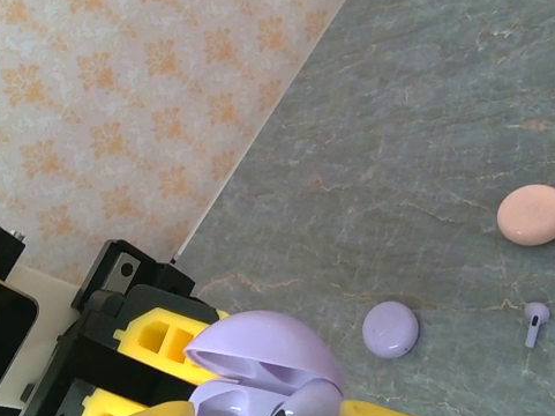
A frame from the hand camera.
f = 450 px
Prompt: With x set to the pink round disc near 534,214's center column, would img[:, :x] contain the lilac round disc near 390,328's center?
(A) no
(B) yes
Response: B

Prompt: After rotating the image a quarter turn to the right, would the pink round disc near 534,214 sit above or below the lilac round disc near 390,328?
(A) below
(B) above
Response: A

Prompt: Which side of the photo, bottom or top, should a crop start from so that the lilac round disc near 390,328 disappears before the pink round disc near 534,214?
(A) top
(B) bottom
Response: B

